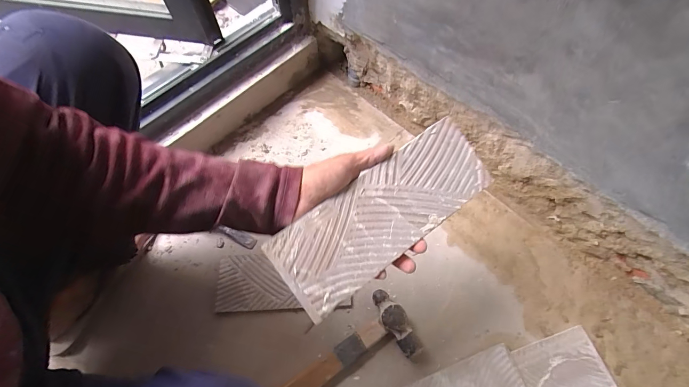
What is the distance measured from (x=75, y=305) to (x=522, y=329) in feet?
2.377

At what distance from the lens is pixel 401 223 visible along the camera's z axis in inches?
14.26

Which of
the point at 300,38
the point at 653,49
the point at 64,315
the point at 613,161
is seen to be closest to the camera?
the point at 653,49

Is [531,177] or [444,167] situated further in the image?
[531,177]

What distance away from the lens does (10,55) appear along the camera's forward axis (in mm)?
295

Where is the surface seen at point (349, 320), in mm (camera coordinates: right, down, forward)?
(9, 214, 562)

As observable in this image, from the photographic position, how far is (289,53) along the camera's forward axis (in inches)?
26.35

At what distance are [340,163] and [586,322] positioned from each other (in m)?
0.528

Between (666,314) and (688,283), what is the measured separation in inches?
3.84

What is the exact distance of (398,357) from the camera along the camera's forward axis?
0.537 metres

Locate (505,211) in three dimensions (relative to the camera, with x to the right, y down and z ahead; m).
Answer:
(0.313, 0.036, 0.648)

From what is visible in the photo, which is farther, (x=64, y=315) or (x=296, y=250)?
(x=64, y=315)

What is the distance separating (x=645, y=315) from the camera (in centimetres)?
56.6

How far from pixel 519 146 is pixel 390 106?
0.930 ft

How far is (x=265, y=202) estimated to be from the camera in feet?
1.095

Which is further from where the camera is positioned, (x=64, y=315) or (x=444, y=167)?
(x=64, y=315)

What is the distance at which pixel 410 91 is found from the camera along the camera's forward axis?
65.8cm

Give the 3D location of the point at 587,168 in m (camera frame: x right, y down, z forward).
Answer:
(0.348, -0.036, 0.478)

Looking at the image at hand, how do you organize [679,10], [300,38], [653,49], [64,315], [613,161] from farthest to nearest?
[300,38], [64,315], [613,161], [653,49], [679,10]

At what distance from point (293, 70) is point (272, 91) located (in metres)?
0.065

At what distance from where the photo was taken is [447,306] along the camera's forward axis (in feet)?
1.891

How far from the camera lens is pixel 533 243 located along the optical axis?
2.045 feet

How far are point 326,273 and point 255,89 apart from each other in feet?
1.532
